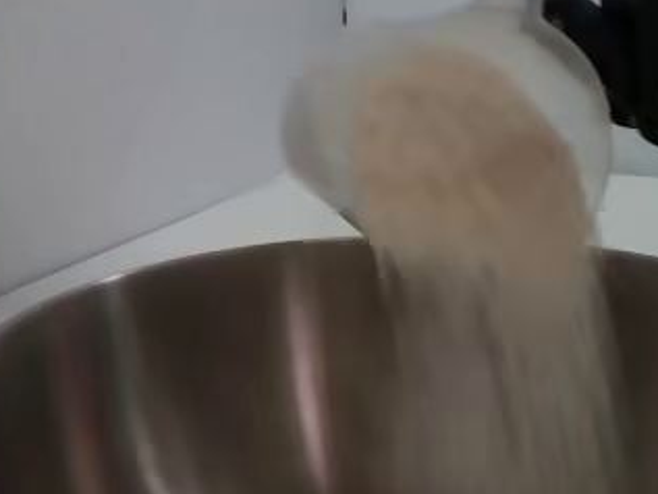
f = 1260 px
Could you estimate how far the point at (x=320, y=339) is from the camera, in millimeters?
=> 400 mm.
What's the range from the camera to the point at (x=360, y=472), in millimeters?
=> 396 mm.
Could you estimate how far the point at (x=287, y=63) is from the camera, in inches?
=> 35.4 in.
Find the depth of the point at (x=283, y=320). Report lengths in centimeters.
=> 39.6 cm.
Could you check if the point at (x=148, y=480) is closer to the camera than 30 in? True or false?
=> True.
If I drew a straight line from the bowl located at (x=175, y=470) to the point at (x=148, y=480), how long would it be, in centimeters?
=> 1.1 cm.
